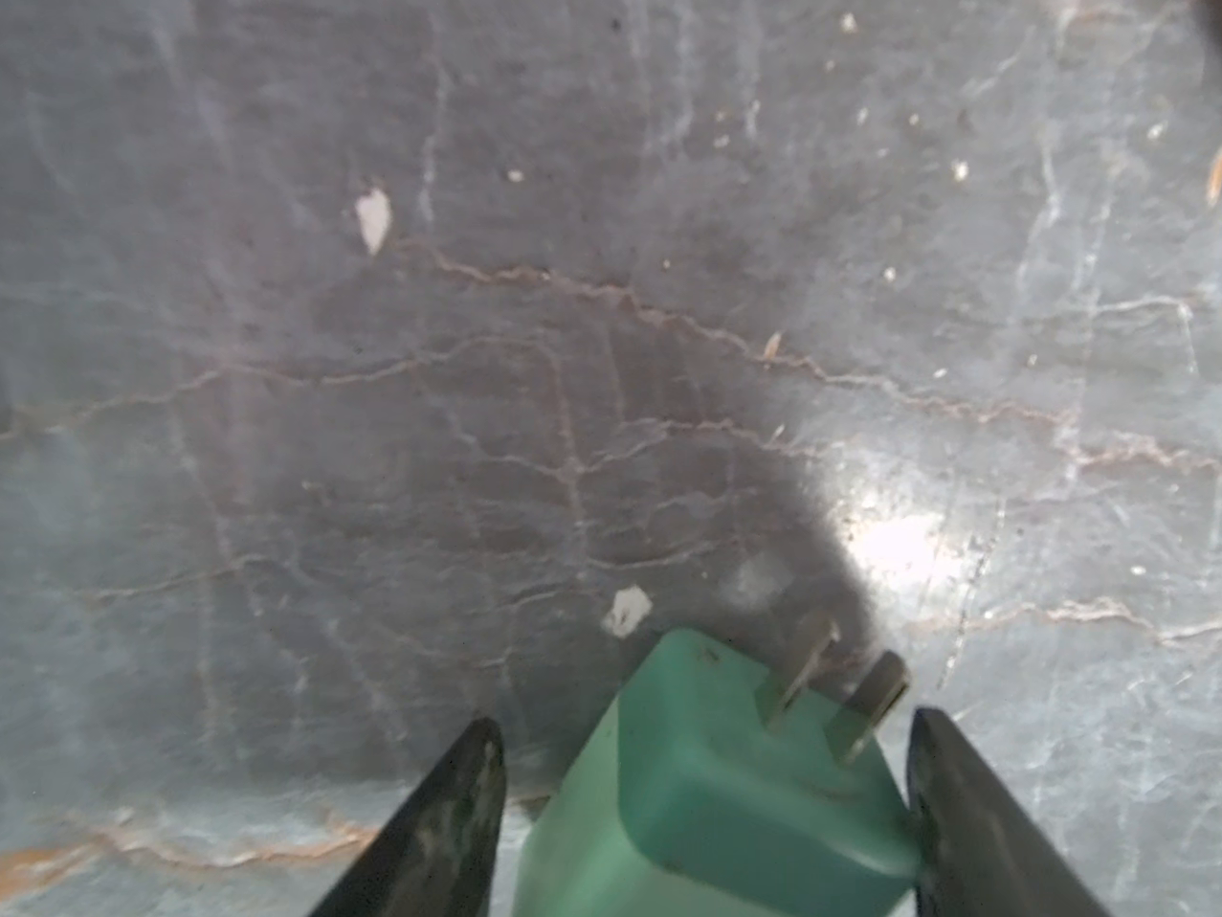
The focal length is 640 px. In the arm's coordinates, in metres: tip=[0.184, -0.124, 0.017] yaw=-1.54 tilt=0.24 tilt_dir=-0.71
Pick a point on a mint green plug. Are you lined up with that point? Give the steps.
Mint green plug: at (713, 838)
Spot straight below the gripper: (692, 778)
Error right in the picture ≈ -0.001 m
Error up in the picture ≈ 0.011 m, after correcting for the viewing angle (in raw pixels, the point is below the landing spot)
Picture right, in the arm's axes = (cos(yaw), sin(yaw)) = (cos(-1.54), sin(-1.54)) = (0.031, -1.000)
Picture up, in the arm's axes = (-sin(yaw), cos(yaw)) = (1.000, 0.031)
Move = error right · picture right + error up · picture up = -0.001 · (0.031, -1.000) + 0.011 · (1.000, 0.031) = (0.011, 0.001) m
Target = tip + move = (0.184, -0.124) + (0.011, 0.001) = (0.195, -0.123) m
Distance to move = √(0.011² + 0.001²) = 0.011 m
Lined up (within 0.02 m)? 0.011 < 0.02, so yes
